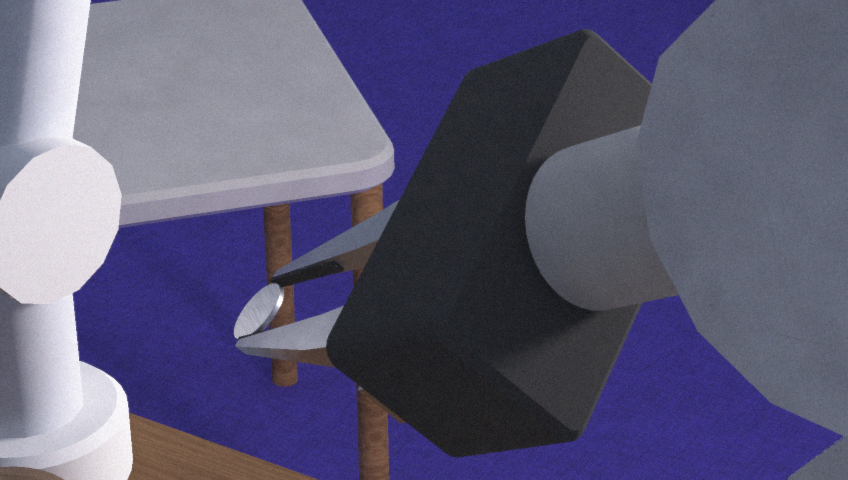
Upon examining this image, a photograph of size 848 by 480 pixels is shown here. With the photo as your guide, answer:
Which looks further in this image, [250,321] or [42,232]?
[42,232]

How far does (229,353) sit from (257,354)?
178.3 cm

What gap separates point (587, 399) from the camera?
2.139ft

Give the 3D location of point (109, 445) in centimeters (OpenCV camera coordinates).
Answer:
(-12.6, 8.2, 92.1)

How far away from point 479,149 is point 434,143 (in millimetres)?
31

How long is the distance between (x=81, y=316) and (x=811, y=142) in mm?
2188

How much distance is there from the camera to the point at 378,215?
76.6cm

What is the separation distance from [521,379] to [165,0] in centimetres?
167.3

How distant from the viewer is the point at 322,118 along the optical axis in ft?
6.66

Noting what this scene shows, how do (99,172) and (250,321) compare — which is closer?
(250,321)

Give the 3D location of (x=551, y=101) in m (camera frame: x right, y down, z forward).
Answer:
(0.037, -0.040, 0.663)

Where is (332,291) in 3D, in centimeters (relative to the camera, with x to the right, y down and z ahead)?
(-10.6, 6.0, 267.8)

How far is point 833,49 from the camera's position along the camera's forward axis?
490mm

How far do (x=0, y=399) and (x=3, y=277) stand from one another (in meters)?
0.07

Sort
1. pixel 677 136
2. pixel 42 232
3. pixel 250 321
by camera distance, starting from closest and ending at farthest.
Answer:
1. pixel 677 136
2. pixel 250 321
3. pixel 42 232

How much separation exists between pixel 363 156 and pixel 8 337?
108.4 centimetres

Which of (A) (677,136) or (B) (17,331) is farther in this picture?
(B) (17,331)

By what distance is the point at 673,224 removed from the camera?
54.1cm

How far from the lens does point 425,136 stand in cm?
302.9

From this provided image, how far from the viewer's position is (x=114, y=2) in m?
2.26

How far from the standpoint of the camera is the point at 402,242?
674 mm

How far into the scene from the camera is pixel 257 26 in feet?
7.24

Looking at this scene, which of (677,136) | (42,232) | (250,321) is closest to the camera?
(677,136)
